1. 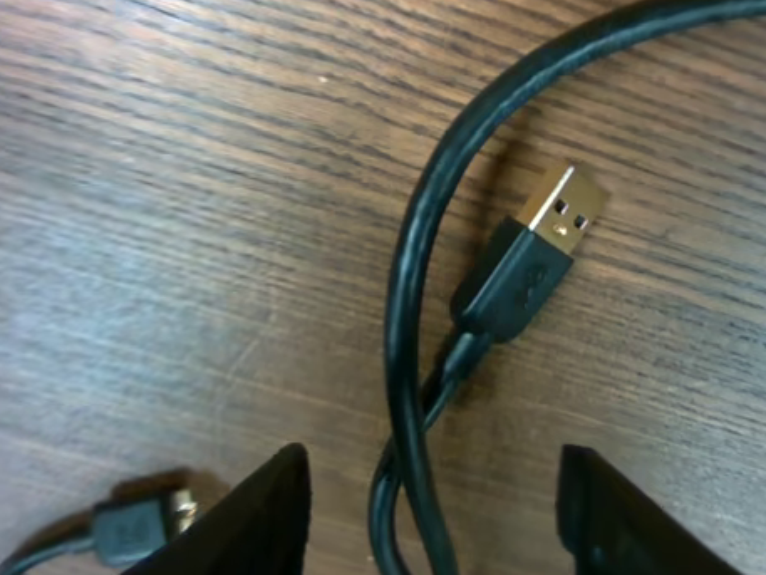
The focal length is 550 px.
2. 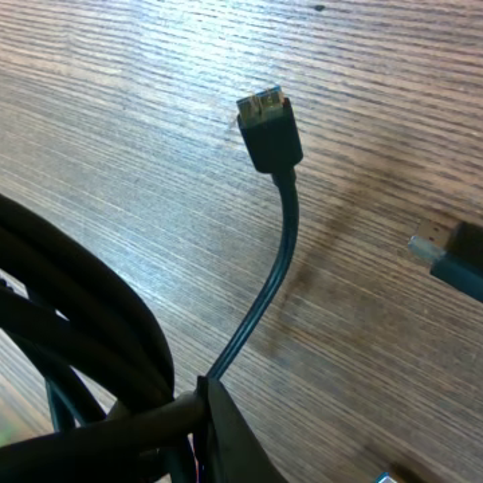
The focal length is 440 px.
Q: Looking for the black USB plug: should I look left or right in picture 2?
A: right
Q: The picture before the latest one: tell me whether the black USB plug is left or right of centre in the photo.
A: right
